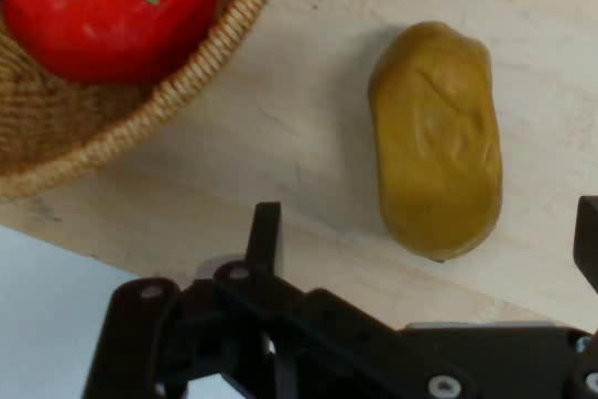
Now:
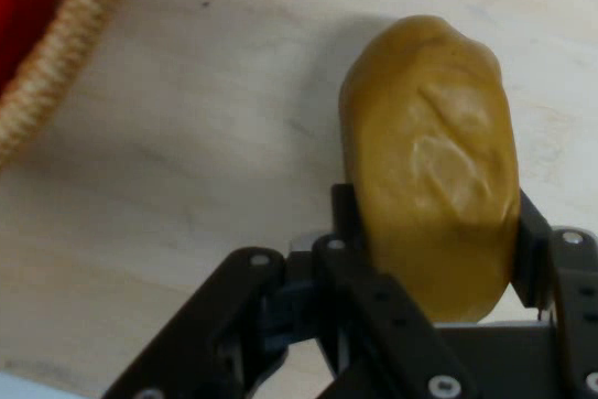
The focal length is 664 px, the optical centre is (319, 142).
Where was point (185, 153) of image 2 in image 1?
[295, 119]
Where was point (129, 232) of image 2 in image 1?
[251, 177]
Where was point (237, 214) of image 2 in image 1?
[333, 167]
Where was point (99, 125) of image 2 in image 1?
[233, 96]
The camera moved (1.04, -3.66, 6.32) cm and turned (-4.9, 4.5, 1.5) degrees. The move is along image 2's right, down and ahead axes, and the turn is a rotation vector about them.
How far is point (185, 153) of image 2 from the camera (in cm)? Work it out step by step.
Same point in image 1: (295, 119)
Lens distortion: small
Without the rotation = (295, 119) rotated by (4.9, -4.5, -1.5) degrees = (241, 63)
Disparity in y = 63 - 153 = -90 px
Pixels from centre = 63 - 142 = -79 px
Depth = (focal length * move down - pixels from centre * move ahead) / disparity = (664 * (-3.66) - (-79) * 6.32) / (-90) = (-2430.24 - (-499.28)) / (-90) = -1930.96 / (-90) = 21.5 cm
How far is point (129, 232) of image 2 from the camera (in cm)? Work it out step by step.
Same point in image 1: (251, 177)
Lens distortion: small
Without the rotation = (251, 177) rotated by (4.9, -4.5, -1.5) degrees = (198, 123)
Disparity in y = 123 - 232 = -109 px
Pixels from centre = 123 - 142 = -19 px
Depth = (focal length * move down - pixels from centre * move ahead) / disparity = (664 * (-3.66) - (-19) * 6.32) / (-109) = (-2430.24 - (-120.08)) / (-109) = -2310.16 / (-109) = 21.2 cm
